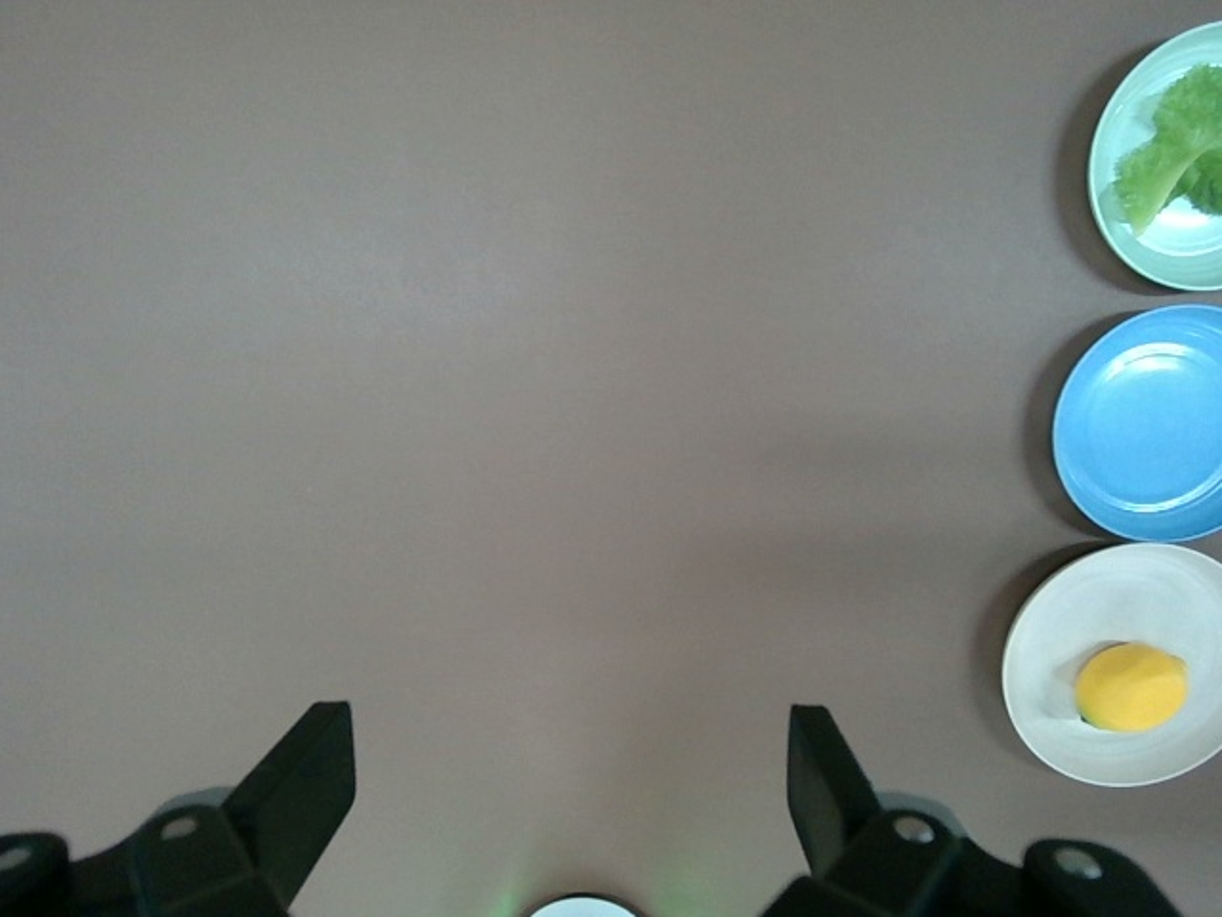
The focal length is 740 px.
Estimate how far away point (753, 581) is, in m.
0.660
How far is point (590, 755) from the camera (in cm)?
68.9
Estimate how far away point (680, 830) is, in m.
0.699
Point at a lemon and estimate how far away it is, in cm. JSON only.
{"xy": [1131, 688], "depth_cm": 61.9}
